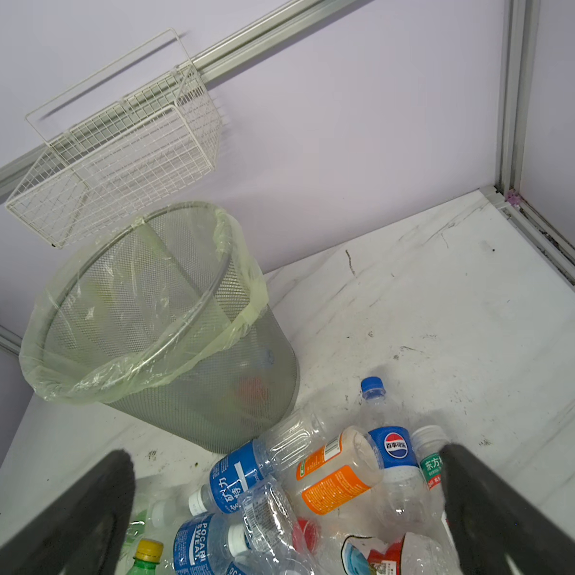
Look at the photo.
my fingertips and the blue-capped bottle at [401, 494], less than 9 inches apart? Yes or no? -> No
